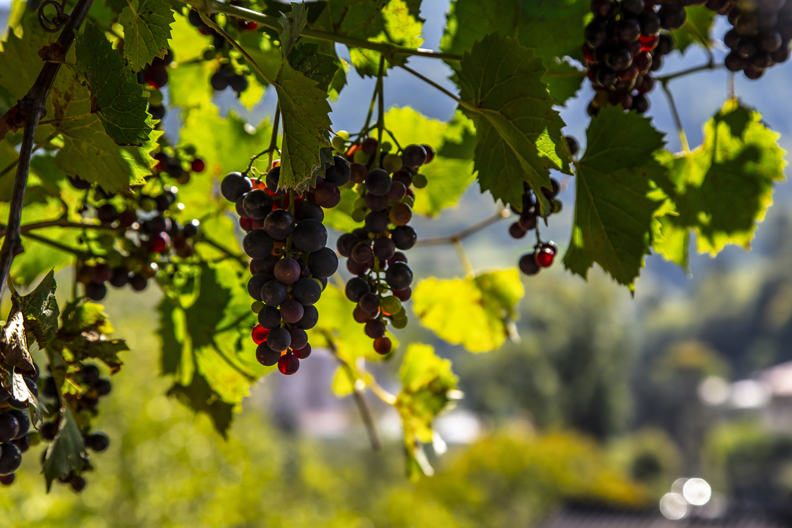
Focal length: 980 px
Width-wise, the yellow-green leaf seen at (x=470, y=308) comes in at 5.9 cm.
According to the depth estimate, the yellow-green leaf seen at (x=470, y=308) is 79.9 cm from the camera.
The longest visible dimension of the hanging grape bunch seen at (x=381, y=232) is 11.6 cm.
